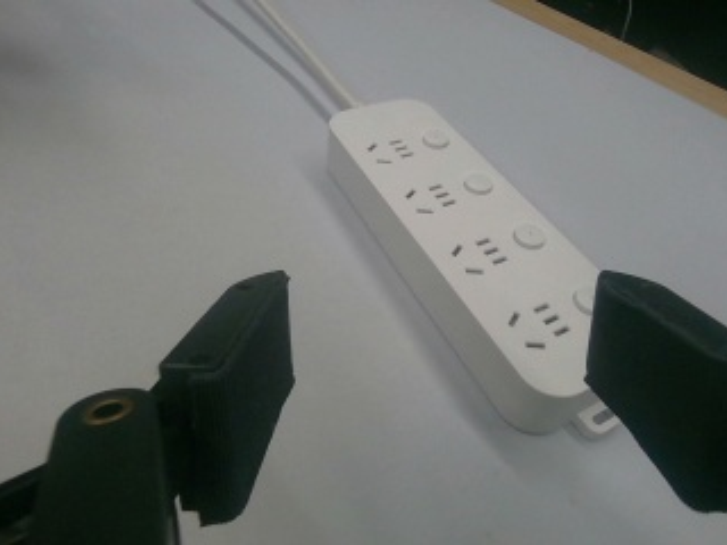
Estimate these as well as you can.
Quick one: the spot at pixel (146, 80) or the spot at pixel (435, 55), which is farther out from the camera?
=> spot at pixel (435, 55)
So how far is the spot at pixel (516, 282) from the spot at pixel (446, 464)? (in centimeters)
=> 8.0
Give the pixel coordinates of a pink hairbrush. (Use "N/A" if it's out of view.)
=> N/A
Range to the power strip located at (473, 248)? (in centimeters)
(Use "N/A" if it's out of view.)
=> 22.2
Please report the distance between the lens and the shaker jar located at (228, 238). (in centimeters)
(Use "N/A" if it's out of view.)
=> N/A
